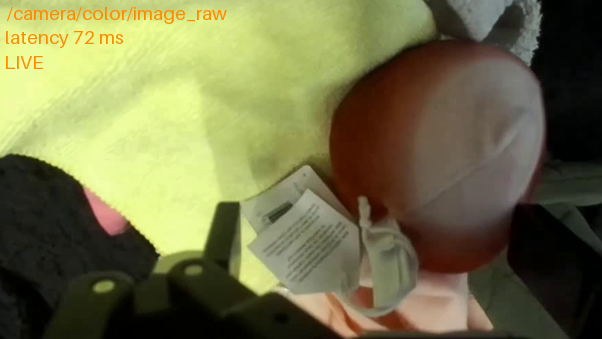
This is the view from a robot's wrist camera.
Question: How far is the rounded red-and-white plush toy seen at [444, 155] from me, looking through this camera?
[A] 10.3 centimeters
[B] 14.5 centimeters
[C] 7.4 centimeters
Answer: B

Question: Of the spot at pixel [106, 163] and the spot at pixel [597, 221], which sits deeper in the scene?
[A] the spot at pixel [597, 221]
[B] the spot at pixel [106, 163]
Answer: A

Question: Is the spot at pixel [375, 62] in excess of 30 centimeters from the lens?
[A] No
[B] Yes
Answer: A

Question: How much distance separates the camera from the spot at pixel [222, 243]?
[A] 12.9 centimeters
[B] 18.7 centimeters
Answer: A

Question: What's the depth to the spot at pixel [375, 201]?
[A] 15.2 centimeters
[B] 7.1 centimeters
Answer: A

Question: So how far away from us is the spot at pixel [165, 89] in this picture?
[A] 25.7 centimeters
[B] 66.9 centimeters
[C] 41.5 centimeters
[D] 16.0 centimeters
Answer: D

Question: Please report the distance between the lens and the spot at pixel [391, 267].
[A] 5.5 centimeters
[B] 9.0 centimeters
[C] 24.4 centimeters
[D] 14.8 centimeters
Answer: D

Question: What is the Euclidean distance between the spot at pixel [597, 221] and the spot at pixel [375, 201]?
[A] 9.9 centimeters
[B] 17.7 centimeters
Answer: B

